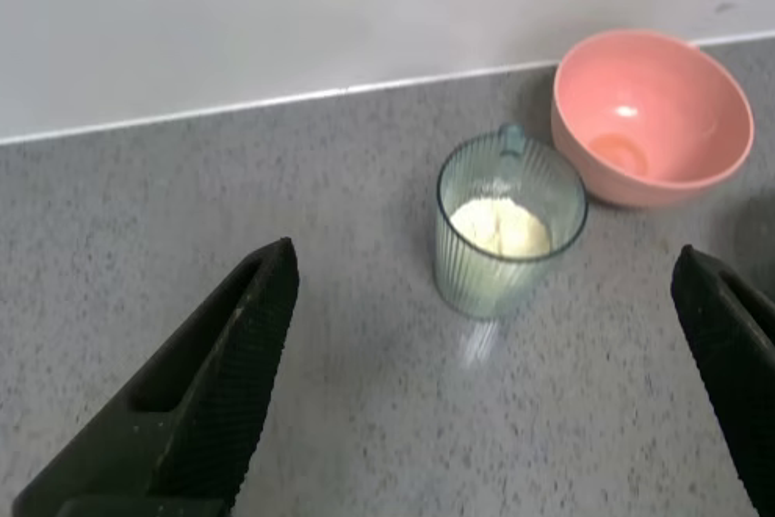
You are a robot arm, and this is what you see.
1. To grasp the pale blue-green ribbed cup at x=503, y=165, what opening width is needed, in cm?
8.1 cm
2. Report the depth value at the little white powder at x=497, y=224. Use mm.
320 mm
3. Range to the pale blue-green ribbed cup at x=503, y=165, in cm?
30.2 cm
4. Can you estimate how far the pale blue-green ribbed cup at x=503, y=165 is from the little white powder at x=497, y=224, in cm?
3.8 cm
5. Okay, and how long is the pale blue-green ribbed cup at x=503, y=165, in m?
0.115 m
